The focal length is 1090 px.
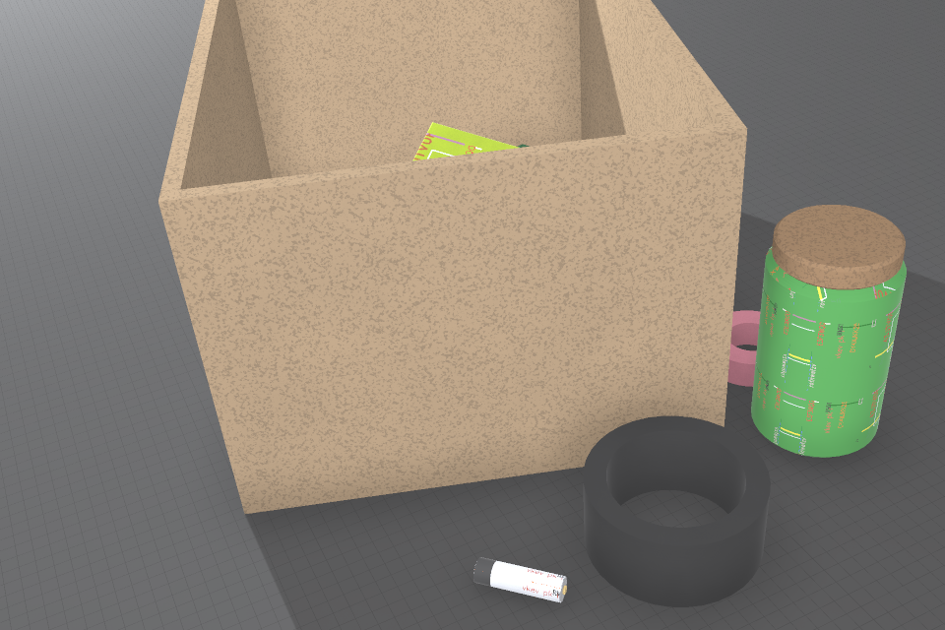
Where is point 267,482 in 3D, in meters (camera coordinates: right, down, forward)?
(-0.124, 0.101, 0.659)

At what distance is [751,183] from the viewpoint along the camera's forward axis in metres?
0.953

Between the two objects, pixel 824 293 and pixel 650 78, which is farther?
pixel 650 78

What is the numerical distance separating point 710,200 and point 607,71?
0.284 meters

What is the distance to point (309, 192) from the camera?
0.551 meters

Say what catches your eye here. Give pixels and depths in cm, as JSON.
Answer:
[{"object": "jar", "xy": [827, 329], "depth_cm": 61.1}]

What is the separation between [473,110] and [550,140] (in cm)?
7.7

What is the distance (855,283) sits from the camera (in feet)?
1.953

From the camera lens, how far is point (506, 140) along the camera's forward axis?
98.1cm

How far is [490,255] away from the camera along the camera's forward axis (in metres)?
0.585

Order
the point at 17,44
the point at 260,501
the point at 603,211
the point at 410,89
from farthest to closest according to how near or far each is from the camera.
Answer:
1. the point at 17,44
2. the point at 410,89
3. the point at 260,501
4. the point at 603,211

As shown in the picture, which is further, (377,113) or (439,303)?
(377,113)

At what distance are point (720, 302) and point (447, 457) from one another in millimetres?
187

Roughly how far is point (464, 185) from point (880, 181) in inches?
20.57

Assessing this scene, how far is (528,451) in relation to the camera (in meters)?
0.670

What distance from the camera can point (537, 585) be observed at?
59.3 centimetres

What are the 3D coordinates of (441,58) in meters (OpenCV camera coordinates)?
(-0.026, -0.218, 0.929)

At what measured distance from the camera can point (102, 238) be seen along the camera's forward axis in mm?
960
